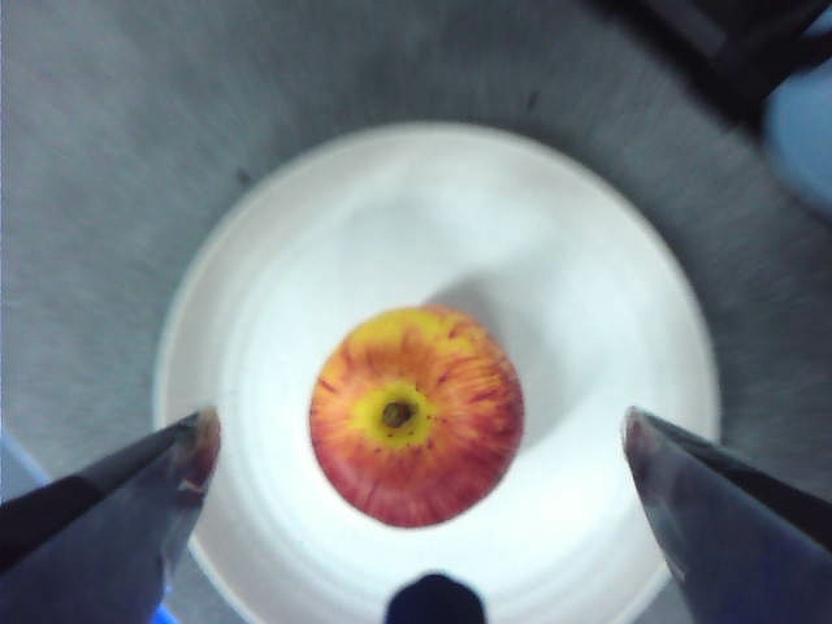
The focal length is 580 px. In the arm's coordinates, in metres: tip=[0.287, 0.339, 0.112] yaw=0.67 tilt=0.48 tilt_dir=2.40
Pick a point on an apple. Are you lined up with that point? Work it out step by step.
Apple: pixel (416, 415)
Where the gripper would land: (433, 413)
Gap right in the picture ≈ -0.004 m
Gap up in the picture ≈ 0.000 m
Picture right, in the arm's axes = (cos(yaw), sin(yaw)) = (cos(0.67), sin(0.67)) = (0.784, 0.621)
Picture up, in the arm's axes = (-sin(yaw), cos(yaw)) = (-0.621, 0.784)
Move = gap right · picture right + gap up · picture up = -0.004 · (0.784, 0.621) + 0.000 · (-0.621, 0.784) = (-0.003, -0.002) m
New position = tip + move = (0.287, 0.339) + (-0.003, -0.002) = (0.284, 0.337) m
Distance to move = √((-0.003)² + (-0.002)²) = 0.004 m
Lined up (within 0.02 m)? 0.004 < 0.02, so yes
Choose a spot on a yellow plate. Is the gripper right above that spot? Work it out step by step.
Yellow plate: pixel (287, 260)
Where the gripper would land: (433, 413)
Gap right in the picture ≈ -0.064 m
Gap up in the picture ≈ 0.057 m
Picture right, in the arm's axes = (cos(yaw), sin(yaw)) = (cos(0.67), sin(0.67)) = (0.784, 0.621)
Picture up, in the arm's axes = (-sin(yaw), cos(yaw)) = (-0.621, 0.784)
Move = gap right · picture right + gap up · picture up = -0.064 · (0.784, 0.621) + 0.057 · (-0.621, 0.784) = (-0.086, 0.005) m
New position = tip + move = (0.287, 0.339) + (-0.086, 0.005) = (0.201, 0.344) m
Distance to move = √((-0.086)² + 0.005²) = 0.086 m
Lined up (within 0.02 m)? 0.086 ≥ 0.02, so no
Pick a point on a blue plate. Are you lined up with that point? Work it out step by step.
Blue plate: pixel (798, 129)
Where the gripper would land: (433, 413)
Gap right in the picture ≈ 0.124 m
Gap up in the picture ≈ 0.099 m
Picture right, in the arm's axes = (cos(yaw), sin(yaw)) = (cos(0.67), sin(0.67)) = (0.784, 0.621)
Picture up, in the arm's axes = (-sin(yaw), cos(yaw)) = (-0.621, 0.784)
Move = gap right · picture right + gap up · picture up = 0.124 · (0.784, 0.621) + 0.099 · (-0.621, 0.784) = (0.036, 0.155) m
New position = tip + move = (0.287, 0.339) + (0.036, 0.155) = (0.323, 0.494) m
Distance to move = √(0.036² + 0.155²) = 0.159 m
Lined up (within 0.02 m)? 0.159 ≥ 0.02, so no
